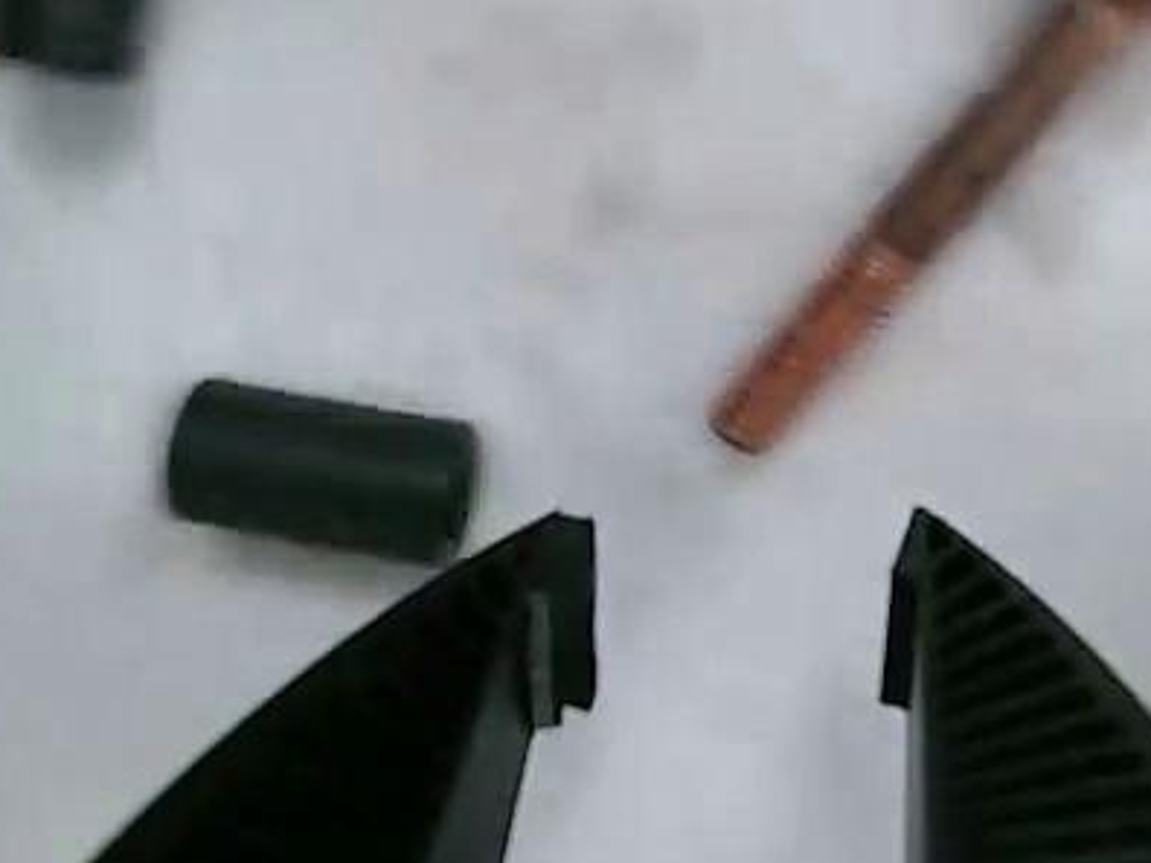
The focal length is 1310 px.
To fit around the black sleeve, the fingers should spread 2 cm.
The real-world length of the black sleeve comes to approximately 4 cm.
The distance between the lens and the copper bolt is 15 cm.
